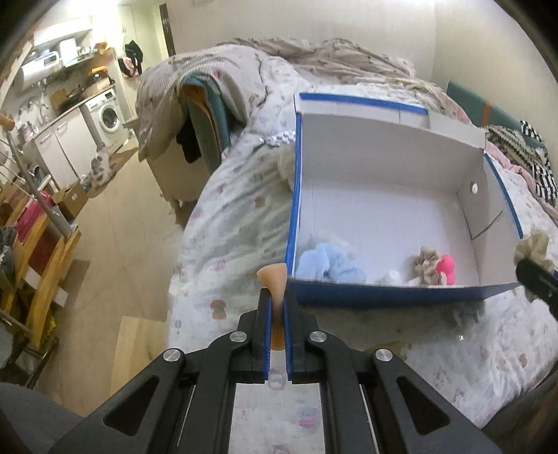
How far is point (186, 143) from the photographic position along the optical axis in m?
0.695

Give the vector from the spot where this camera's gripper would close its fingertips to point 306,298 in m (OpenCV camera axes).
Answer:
(0.030, 0.027, 0.080)

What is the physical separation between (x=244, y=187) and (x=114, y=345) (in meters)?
0.876

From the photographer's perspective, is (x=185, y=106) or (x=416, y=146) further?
(x=185, y=106)

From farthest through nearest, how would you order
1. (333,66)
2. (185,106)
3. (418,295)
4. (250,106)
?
(333,66), (250,106), (185,106), (418,295)

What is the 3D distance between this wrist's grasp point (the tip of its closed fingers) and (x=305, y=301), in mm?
109

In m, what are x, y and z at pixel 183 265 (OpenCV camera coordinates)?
(-0.145, 0.043, 0.311)

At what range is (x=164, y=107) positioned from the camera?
457mm

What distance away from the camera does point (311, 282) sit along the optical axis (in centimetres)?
15.4

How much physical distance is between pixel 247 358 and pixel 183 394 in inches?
1.12

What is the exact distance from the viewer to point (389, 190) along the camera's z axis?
1.067ft

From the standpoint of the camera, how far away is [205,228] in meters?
0.332

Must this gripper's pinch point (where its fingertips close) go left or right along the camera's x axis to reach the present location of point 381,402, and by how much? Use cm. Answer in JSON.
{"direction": "right", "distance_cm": 3.3}

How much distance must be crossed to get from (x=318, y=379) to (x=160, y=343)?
0.641 m

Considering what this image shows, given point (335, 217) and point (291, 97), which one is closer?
point (335, 217)

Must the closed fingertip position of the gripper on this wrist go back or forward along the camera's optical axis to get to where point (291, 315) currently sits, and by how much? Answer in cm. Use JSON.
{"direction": "back", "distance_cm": 3.8}

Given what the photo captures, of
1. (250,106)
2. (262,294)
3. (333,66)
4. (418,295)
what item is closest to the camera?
(262,294)

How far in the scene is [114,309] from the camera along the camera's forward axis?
0.744m

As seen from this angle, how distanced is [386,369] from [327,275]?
0.181 m

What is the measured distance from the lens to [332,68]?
99.3cm

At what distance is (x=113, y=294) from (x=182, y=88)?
3.070 feet

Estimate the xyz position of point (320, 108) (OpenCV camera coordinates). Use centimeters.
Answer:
(10.1, -29.8, 42.7)

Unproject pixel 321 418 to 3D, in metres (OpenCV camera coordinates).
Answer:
(0.046, 0.186, 0.160)

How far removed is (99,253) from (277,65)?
1413mm

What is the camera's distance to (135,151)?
1778mm

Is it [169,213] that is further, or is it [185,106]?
[169,213]

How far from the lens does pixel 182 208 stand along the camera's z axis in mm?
1091
